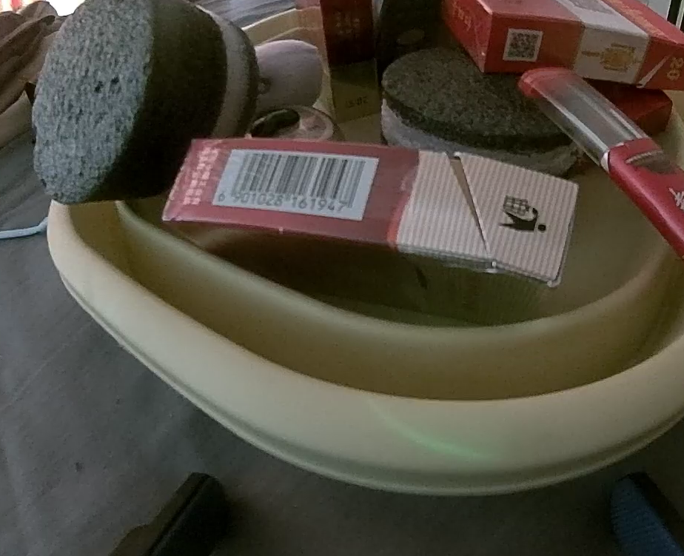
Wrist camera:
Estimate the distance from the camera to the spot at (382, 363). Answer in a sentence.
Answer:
From the viewpoint of this photo, the spot at (382, 363) is 3.6 in away.
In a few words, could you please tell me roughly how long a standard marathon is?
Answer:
About 42.2 kilometres
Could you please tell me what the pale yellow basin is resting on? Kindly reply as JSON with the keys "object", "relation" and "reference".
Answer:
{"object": "pale yellow basin", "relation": "on", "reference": "grey surface"}
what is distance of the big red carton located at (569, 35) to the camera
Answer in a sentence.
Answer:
The z-distance from the camera to the big red carton located at (569, 35) is 4.6 in.
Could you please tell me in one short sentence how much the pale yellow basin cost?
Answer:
I'm afraid the photo can't tell me what the basin cost.
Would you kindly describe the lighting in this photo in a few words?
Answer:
Rather dim, with muted colours
